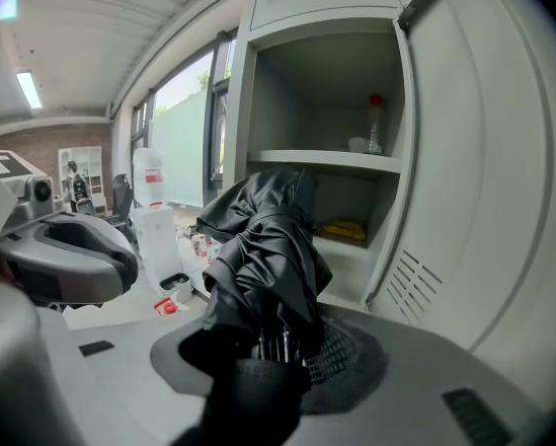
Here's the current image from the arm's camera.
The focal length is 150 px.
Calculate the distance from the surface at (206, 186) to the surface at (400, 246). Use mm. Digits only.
1378
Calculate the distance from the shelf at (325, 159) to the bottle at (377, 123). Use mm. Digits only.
298
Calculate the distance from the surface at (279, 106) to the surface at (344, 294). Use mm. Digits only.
427
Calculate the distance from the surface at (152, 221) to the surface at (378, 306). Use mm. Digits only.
1390
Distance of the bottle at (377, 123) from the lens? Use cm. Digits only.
34.7
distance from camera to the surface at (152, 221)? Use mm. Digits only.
989
